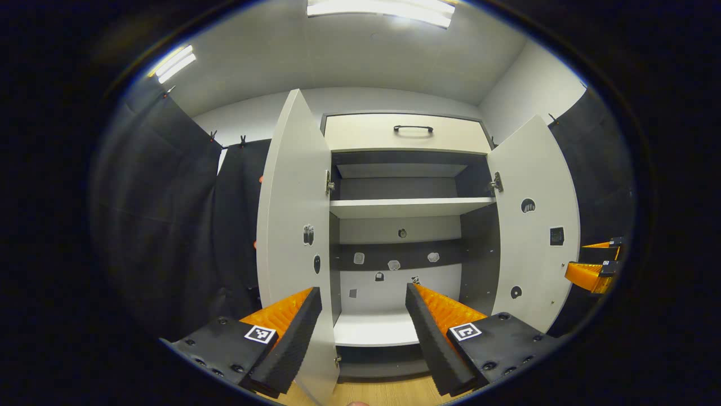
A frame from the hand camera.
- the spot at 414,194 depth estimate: 67.1 cm
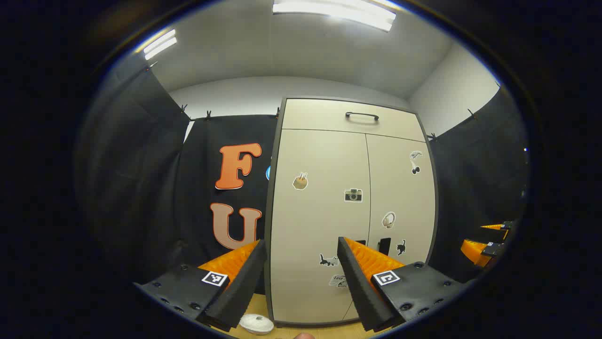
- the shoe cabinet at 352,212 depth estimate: 33.7 cm
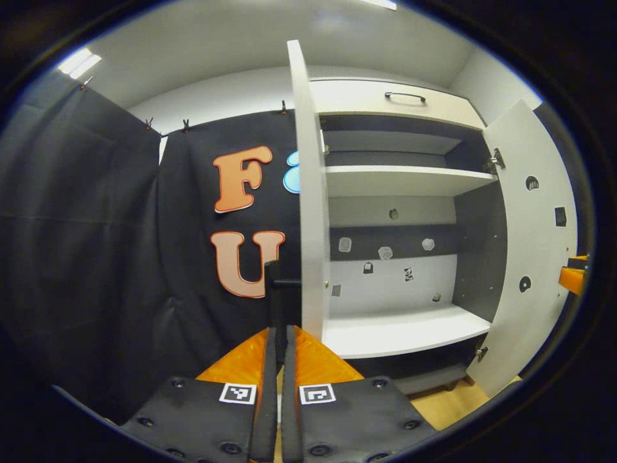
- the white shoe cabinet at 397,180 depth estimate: 40.8 cm
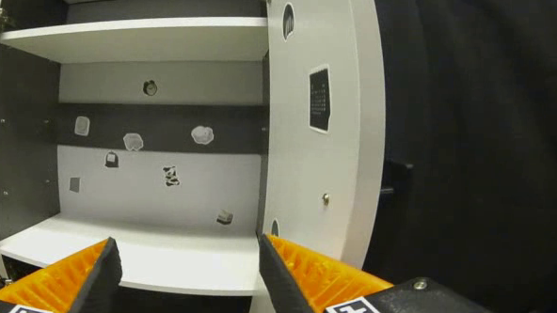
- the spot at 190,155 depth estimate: 55.9 cm
